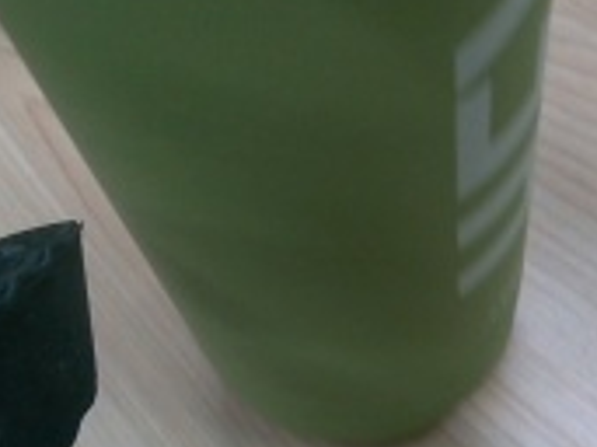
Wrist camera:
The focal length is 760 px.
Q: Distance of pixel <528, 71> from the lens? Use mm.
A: The camera is 92 millimeters from pixel <528, 71>.
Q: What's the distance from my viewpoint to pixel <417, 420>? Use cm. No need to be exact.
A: The depth is 15 centimeters.
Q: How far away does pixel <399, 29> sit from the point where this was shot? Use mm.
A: 71 millimeters or so.
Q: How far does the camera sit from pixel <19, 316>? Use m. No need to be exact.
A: Approximately 0.08 meters.
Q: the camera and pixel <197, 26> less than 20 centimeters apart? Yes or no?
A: yes
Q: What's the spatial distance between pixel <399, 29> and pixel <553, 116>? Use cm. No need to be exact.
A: I get 15 centimeters.
